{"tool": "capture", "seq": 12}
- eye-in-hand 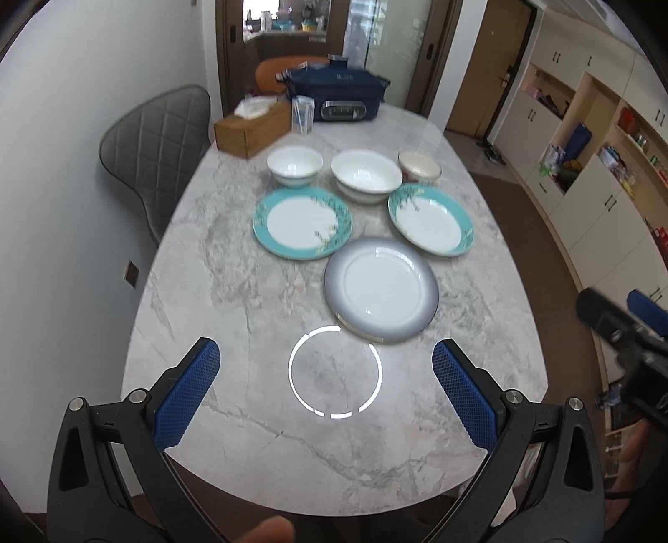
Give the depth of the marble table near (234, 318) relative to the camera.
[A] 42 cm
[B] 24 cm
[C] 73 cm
A
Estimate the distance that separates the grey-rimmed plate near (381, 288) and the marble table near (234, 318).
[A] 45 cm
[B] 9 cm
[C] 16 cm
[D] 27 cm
D
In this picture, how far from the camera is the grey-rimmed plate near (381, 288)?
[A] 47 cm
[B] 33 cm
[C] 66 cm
A
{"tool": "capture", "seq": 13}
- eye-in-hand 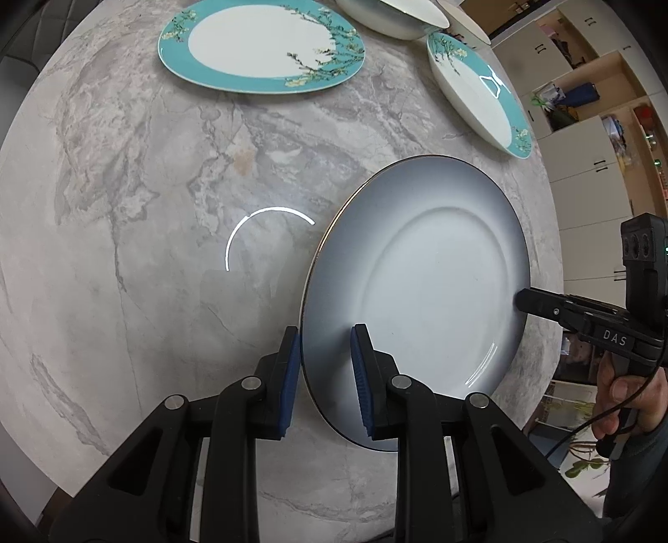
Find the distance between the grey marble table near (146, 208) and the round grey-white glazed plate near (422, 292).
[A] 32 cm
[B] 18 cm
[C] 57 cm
B
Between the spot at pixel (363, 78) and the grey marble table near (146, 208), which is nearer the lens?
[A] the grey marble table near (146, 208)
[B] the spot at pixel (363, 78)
A
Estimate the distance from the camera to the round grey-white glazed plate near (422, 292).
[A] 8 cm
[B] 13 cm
B
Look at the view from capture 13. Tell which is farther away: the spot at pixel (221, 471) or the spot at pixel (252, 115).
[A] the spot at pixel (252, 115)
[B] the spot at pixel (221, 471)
A
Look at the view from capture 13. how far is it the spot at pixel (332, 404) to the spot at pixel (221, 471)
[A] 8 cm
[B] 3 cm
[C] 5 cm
A
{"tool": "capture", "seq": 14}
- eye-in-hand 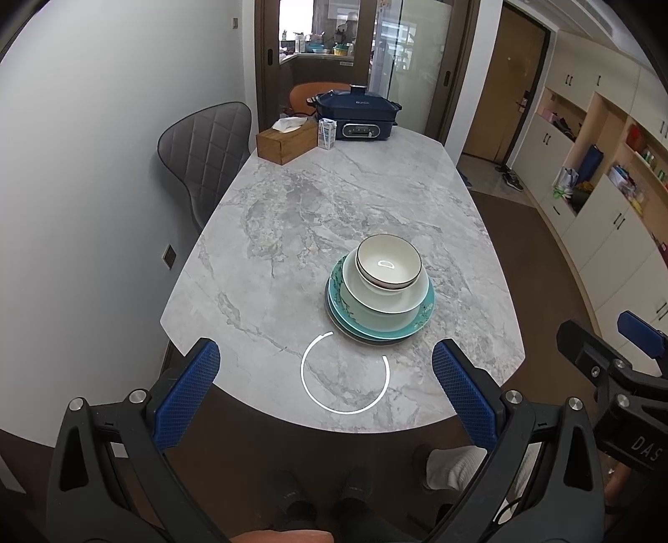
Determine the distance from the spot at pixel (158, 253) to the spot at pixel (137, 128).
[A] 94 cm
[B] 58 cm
B
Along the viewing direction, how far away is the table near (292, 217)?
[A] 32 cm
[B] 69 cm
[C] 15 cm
B
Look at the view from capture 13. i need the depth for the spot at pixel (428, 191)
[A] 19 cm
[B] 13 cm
B
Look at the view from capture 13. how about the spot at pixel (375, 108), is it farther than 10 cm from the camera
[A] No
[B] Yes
B
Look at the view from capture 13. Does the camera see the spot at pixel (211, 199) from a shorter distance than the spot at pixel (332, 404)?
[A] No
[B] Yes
A
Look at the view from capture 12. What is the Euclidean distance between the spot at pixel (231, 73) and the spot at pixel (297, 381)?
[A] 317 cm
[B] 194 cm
B
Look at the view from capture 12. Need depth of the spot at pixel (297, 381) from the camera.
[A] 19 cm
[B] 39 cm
B
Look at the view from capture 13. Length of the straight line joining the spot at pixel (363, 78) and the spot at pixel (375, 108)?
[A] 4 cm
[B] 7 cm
A
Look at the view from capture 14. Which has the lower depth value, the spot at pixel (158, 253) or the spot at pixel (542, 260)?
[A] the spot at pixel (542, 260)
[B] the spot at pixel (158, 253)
B
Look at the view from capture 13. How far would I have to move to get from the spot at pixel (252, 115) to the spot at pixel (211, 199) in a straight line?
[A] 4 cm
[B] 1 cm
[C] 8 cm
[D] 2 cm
C
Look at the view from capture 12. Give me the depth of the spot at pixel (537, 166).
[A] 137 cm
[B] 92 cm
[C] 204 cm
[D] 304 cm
C
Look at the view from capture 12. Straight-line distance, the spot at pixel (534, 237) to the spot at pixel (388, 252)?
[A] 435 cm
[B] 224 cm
B
